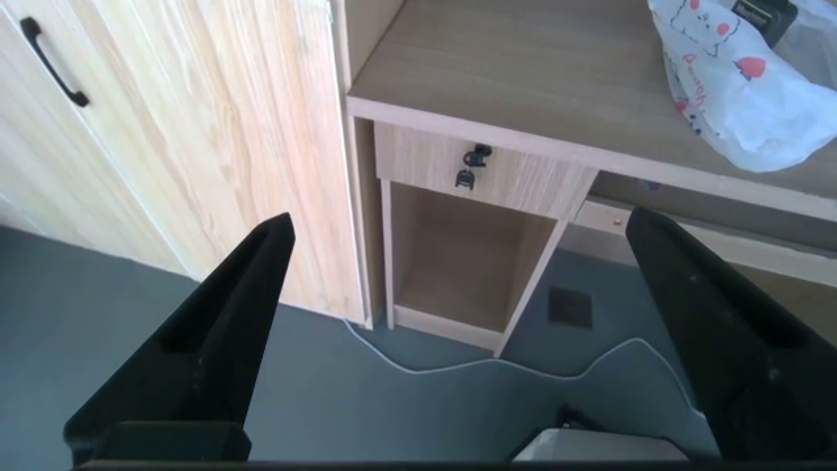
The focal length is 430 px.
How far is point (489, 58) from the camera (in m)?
0.566
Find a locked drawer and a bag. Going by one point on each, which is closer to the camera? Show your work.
Locked drawer: at (525, 182), depth: about 55.2 cm
Bag: at (756, 105), depth: about 43.2 cm
Depths: 43.2 < 55.2
Answer: bag
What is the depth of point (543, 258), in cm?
69.1
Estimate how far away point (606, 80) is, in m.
0.551
